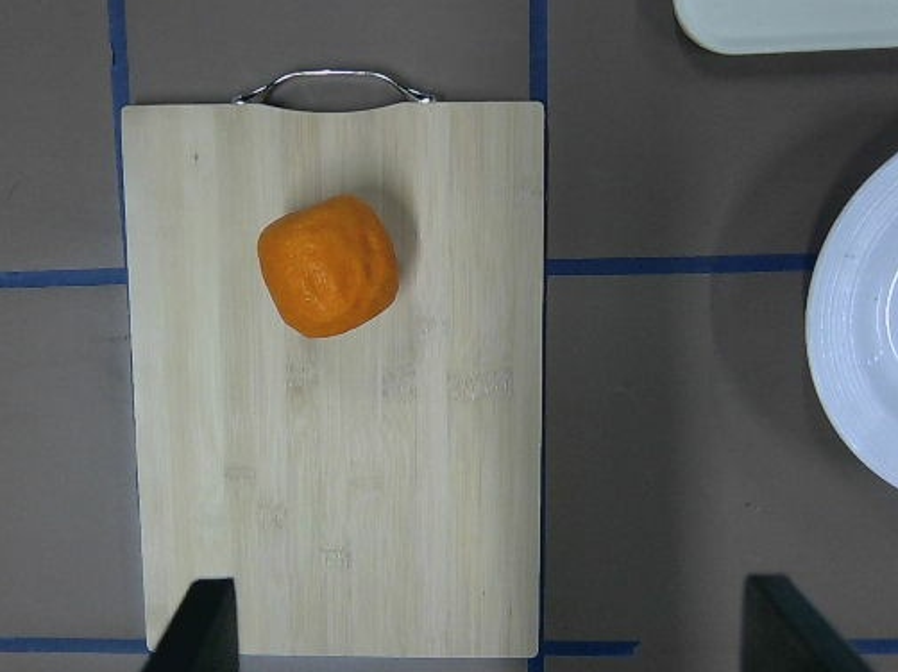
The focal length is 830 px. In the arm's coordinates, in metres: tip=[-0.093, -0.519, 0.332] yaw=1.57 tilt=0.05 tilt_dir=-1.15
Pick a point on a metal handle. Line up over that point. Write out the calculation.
Metal handle: pixel (260, 95)
Spot straight below the gripper: (464, 332)
Error right in the picture: about -0.116 m
Error up in the picture: about 0.137 m
Picture right, in the arm's axes = (cos(yaw), sin(yaw)) = (cos(1.57), sin(1.57)) = (0.001, 1.000)
Picture up, in the arm's axes = (-sin(yaw), cos(yaw)) = (-1.000, 0.001)
Move = error right * picture right + error up * picture up = -0.116 * (0.001, 1.000) + 0.137 * (-1.000, 0.001) = (-0.137, -0.116) m
Target = tip + move = (-0.093, -0.519) + (-0.137, -0.116) = (-0.230, -0.635) m
Length of the move = sqrt((-0.137)^2 + (-0.116)^2) = 0.180 m
Already lined up (within 0.02 m)? 0.180 >= 0.02, so no
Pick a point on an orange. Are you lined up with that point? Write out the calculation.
Orange: pixel (328, 256)
Spot straight below the gripper: (464, 332)
Error right in the picture: about -0.070 m
Error up in the picture: about 0.049 m
Picture right, in the arm's axes = (cos(yaw), sin(yaw)) = (cos(1.57), sin(1.57)) = (0.001, 1.000)
Picture up, in the arm's axes = (-sin(yaw), cos(yaw)) = (-1.000, 0.001)
Move = error right * picture right + error up * picture up = -0.070 * (0.001, 1.000) + 0.049 * (-1.000, 0.001) = (-0.049, -0.070) m
Target = tip + move = (-0.093, -0.519) + (-0.049, -0.070) = (-0.142, -0.589) m
Length of the move = sqrt((-0.049)^2 + (-0.070)^2) = 0.085 m
Lined up (within 0.02 m)? 0.085 >= 0.02, so no
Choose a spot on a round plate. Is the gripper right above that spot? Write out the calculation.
Round plate: pixel (897, 304)
Spot straight below the gripper: (464, 332)
Error right in the picture: about 0.241 m
Error up in the picture: about 0.015 m
Picture right, in the arm's axes = (cos(yaw), sin(yaw)) = (cos(1.57), sin(1.57)) = (0.001, 1.000)
Picture up, in the arm's axes = (-sin(yaw), cos(yaw)) = (-1.000, 0.001)
Move = error right * picture right + error up * picture up = 0.241 * (0.001, 1.000) + 0.015 * (-1.000, 0.001) = (-0.015, 0.241) m
Target = tip + move = (-0.093, -0.519) + (-0.015, 0.241) = (-0.108, -0.278) m
Length of the move = sqrt((-0.015)^2 + 0.241^2) = 0.241 m
Lined up (within 0.02 m)? 0.241 >= 0.02, so no
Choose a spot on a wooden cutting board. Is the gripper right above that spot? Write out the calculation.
Wooden cutting board: pixel (351, 474)
Spot straight below the gripper: (464, 332)
Error right in the picture: about -0.068 m
Error up in the picture: about -0.085 m
Picture right, in the arm's axes = (cos(yaw), sin(yaw)) = (cos(1.57), sin(1.57)) = (0.001, 1.000)
Picture up, in the arm's axes = (-sin(yaw), cos(yaw)) = (-1.000, 0.001)
Move = error right * picture right + error up * picture up = -0.068 * (0.001, 1.000) + (-0.085) * (-1.000, 0.001) = (0.085, -0.068) m
Target = tip + move = (-0.093, -0.519) + (0.085, -0.068) = (-0.008, -0.587) m
Length of the move = sqrt(0.085^2 + (-0.068)^2) = 0.109 m
Lined up (within 0.02 m)? 0.109 >= 0.02, so no
